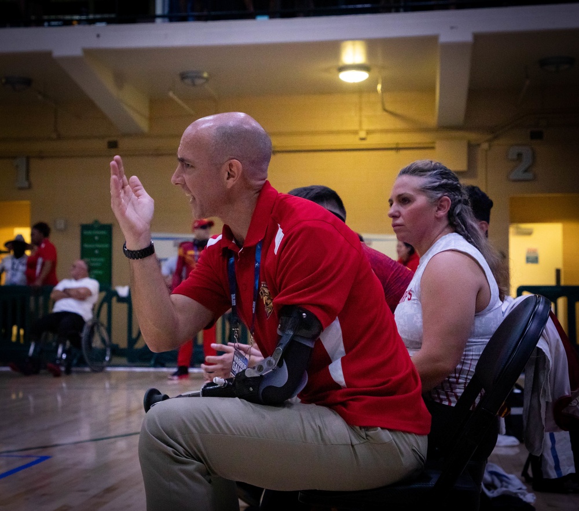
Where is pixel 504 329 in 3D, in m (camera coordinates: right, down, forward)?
(0.52, 0.18, 1.57)

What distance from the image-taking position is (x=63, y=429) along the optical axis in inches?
185

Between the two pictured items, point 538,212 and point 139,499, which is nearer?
point 139,499

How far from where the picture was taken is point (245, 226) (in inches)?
63.9

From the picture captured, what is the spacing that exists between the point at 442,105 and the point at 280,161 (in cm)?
274

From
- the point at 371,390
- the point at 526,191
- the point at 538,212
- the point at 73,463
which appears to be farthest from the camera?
the point at 538,212

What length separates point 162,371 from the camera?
853cm

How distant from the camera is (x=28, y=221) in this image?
48.7 ft

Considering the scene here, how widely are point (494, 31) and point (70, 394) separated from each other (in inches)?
247

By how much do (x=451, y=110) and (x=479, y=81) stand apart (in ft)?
2.23

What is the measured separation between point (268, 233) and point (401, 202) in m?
0.73

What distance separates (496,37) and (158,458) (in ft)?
25.5

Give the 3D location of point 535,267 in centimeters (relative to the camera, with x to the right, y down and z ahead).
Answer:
(461, 23, 1216)

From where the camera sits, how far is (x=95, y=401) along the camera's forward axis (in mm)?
5965

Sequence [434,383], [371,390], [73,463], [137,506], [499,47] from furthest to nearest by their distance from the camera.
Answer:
1. [499,47]
2. [73,463]
3. [137,506]
4. [434,383]
5. [371,390]

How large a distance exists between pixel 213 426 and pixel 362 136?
30.6ft

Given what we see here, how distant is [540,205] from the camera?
1219 cm

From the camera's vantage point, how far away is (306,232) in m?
1.41

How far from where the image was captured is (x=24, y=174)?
1104cm

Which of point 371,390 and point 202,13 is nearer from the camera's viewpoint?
point 371,390

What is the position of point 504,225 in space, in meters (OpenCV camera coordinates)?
(3.27, -0.45, 9.89)

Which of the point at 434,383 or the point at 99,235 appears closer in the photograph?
the point at 434,383

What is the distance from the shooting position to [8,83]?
9.63m
